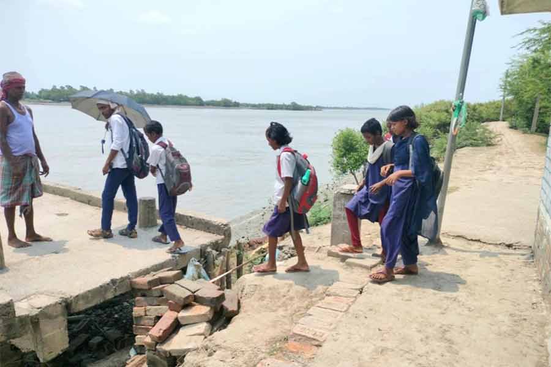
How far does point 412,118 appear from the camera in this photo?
4.02 metres

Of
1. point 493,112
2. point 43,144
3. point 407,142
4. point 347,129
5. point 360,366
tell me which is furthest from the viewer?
point 493,112

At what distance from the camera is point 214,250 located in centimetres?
647

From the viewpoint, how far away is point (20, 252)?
18.4ft

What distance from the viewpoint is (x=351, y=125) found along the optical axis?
72.2 meters

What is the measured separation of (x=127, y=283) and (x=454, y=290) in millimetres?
3599

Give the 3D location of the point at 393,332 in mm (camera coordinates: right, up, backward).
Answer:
(900, -1132, -3223)

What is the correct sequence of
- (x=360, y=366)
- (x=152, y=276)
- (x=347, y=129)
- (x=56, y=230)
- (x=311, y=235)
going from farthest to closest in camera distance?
1. (x=347, y=129)
2. (x=311, y=235)
3. (x=56, y=230)
4. (x=152, y=276)
5. (x=360, y=366)

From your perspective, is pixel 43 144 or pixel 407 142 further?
pixel 43 144

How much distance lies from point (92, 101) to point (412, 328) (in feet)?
17.7

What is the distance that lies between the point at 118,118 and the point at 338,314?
12.6 feet

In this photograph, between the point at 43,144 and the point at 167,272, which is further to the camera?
the point at 43,144

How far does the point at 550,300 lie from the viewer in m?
3.55

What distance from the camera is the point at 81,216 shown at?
7.50 m

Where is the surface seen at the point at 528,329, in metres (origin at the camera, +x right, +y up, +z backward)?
(1.95, -1.13, -3.28)

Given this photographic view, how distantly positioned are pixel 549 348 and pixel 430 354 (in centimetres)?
84

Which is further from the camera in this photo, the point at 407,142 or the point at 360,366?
the point at 407,142

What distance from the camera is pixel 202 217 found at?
7039 millimetres

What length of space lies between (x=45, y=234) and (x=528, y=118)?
28350mm

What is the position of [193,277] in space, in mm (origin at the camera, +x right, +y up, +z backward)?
(-1019, -1171, -5289)

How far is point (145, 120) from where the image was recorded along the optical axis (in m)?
6.13

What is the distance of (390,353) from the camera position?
2951 mm

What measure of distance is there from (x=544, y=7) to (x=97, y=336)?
21.2 feet
